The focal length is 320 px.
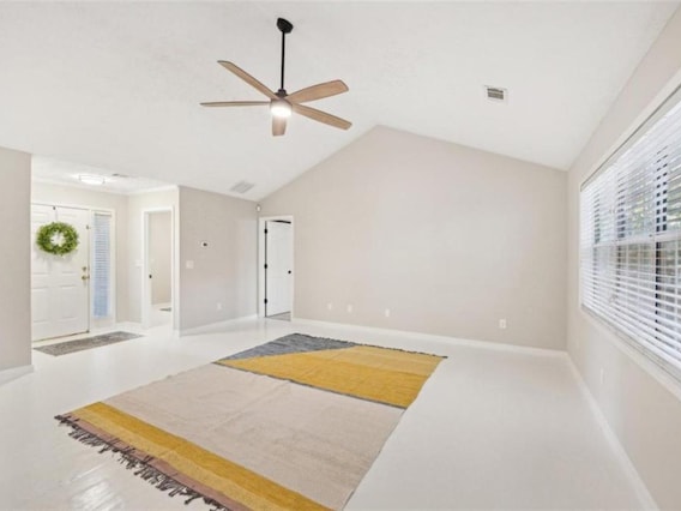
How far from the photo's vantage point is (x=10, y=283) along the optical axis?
3.53 meters

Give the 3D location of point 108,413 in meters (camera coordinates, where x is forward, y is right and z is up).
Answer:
(2.70, -1.93, -1.31)

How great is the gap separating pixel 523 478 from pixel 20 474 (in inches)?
120

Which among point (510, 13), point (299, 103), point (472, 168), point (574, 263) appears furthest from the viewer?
point (472, 168)

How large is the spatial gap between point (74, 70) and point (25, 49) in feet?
1.02

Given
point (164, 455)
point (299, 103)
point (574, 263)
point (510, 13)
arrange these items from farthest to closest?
point (574, 263), point (299, 103), point (164, 455), point (510, 13)

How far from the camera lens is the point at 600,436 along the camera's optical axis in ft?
7.84

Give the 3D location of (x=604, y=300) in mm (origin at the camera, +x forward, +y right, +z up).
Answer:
(2662, 2167, -369)

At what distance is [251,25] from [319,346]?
385cm

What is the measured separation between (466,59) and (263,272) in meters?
5.43

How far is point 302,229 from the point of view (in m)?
6.21

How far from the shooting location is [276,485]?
6.23 feet

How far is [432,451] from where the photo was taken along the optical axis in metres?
2.24

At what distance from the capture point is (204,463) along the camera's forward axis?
2.07 metres

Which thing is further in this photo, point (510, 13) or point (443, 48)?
point (443, 48)

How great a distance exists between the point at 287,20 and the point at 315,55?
54 centimetres

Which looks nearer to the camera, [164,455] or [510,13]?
[510,13]

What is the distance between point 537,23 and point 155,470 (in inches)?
134

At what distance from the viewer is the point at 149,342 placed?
4.92 meters

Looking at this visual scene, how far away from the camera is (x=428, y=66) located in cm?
259

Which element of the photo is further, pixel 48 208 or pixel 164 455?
pixel 48 208

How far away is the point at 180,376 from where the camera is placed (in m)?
3.53

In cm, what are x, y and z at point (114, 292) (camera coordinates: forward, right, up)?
(588, -409, -66)
